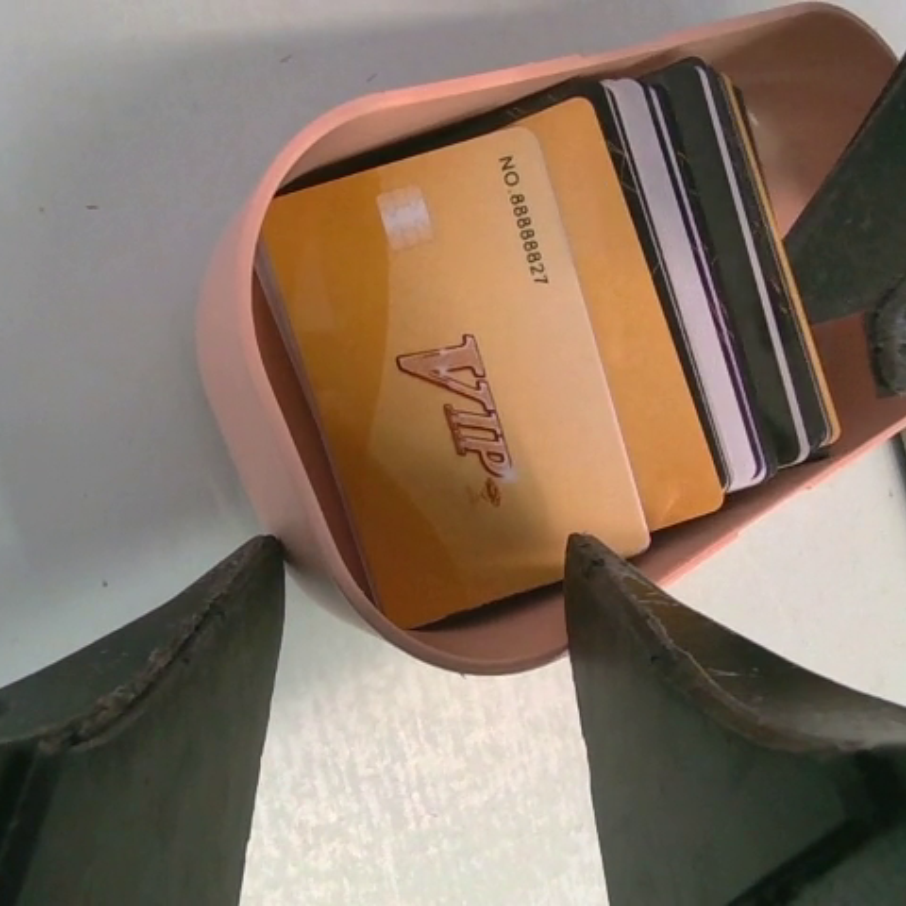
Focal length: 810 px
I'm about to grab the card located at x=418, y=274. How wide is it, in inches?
approx. 2.2 inches
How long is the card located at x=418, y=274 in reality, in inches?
approx. 3.4 inches
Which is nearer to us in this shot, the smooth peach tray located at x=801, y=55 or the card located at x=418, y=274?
the card
